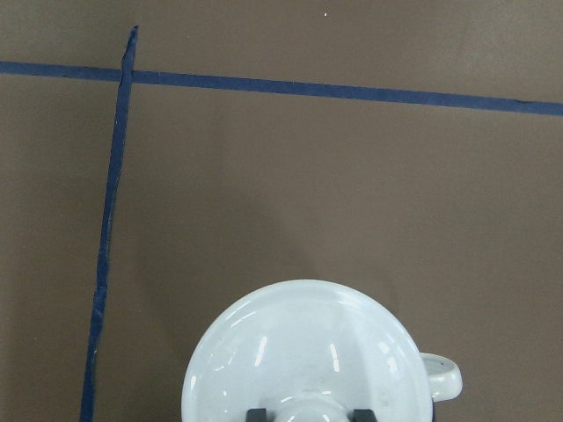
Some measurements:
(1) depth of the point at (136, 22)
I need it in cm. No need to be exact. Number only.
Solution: 32
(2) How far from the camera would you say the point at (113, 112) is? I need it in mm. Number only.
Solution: 312
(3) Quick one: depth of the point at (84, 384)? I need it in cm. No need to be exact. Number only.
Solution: 30
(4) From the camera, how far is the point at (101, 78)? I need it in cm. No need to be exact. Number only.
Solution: 31
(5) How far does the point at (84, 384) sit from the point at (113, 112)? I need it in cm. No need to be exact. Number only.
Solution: 20
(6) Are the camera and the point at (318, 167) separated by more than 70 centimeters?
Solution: no
